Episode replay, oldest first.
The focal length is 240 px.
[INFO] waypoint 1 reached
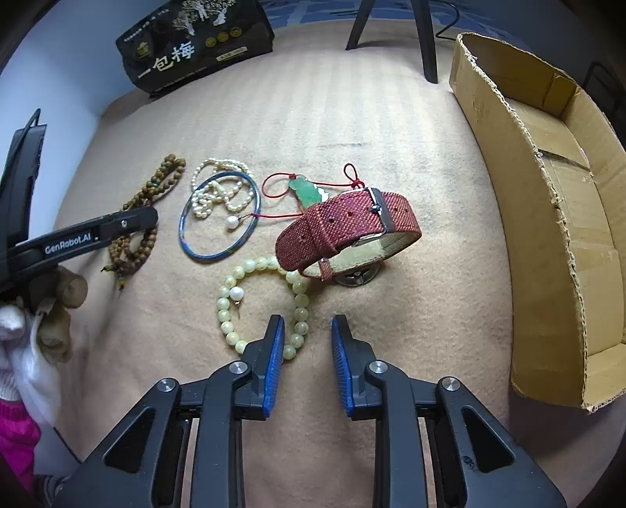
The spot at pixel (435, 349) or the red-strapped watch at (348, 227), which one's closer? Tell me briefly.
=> Pretty sure it's the red-strapped watch at (348, 227).
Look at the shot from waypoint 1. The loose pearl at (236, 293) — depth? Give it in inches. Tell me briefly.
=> It's 5.5 in away.
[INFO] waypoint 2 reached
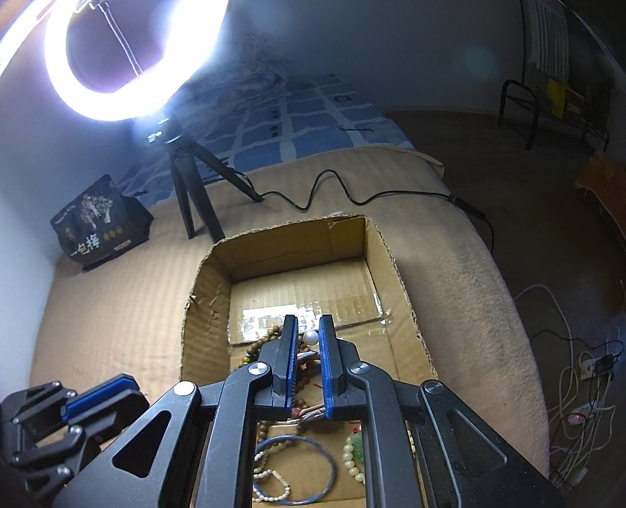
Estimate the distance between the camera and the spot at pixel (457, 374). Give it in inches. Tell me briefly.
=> About 6.6 in from the camera.
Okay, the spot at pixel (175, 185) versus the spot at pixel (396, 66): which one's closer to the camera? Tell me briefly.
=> That's the spot at pixel (175, 185).
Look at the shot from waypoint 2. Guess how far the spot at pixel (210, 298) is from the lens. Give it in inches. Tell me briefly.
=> 8.9 in from the camera.
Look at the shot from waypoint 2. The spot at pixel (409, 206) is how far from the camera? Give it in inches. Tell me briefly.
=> Around 11.9 in.
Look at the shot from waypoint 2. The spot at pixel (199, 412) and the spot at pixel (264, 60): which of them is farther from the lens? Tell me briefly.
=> The spot at pixel (264, 60), it's more distant.
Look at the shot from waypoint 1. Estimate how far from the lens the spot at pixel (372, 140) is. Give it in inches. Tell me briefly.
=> About 6.1 in.
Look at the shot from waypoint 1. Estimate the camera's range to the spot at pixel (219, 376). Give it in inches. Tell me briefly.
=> 2.8 in or so.
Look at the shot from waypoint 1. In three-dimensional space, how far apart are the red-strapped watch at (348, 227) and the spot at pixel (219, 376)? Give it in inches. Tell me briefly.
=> The distance is about 2.7 in.
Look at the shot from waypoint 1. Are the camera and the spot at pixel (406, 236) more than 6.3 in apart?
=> nope
